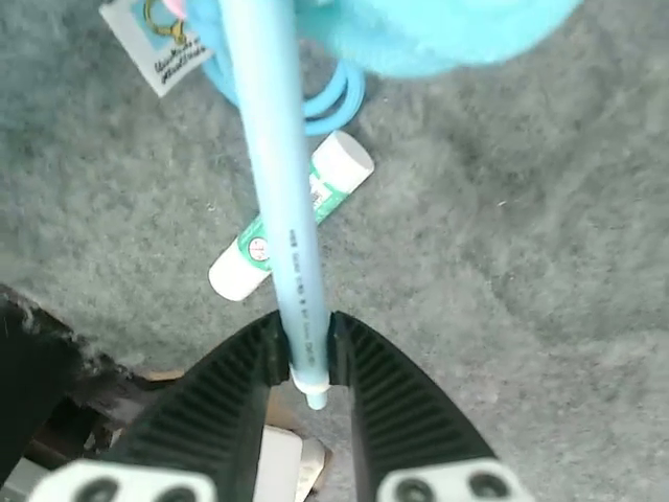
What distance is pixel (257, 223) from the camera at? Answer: approximately 0.184 metres
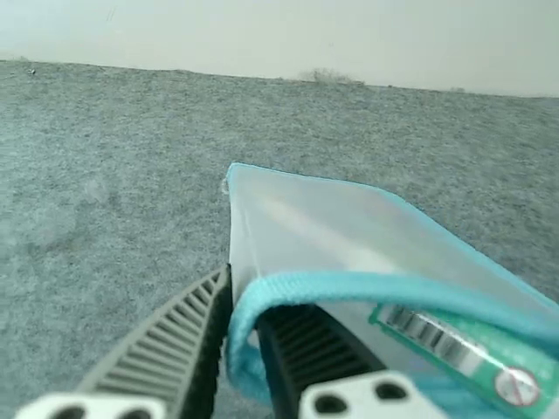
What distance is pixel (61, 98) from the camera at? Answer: approximately 0.364 metres
